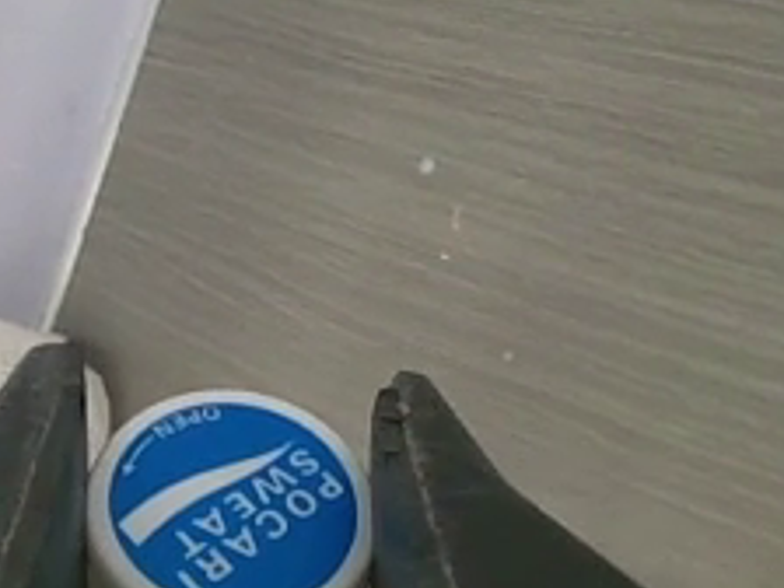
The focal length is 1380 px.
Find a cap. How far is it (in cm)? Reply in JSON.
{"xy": [225, 495], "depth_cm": 12.8}
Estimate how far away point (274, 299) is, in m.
0.660
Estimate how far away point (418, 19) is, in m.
0.632
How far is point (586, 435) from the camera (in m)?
0.534
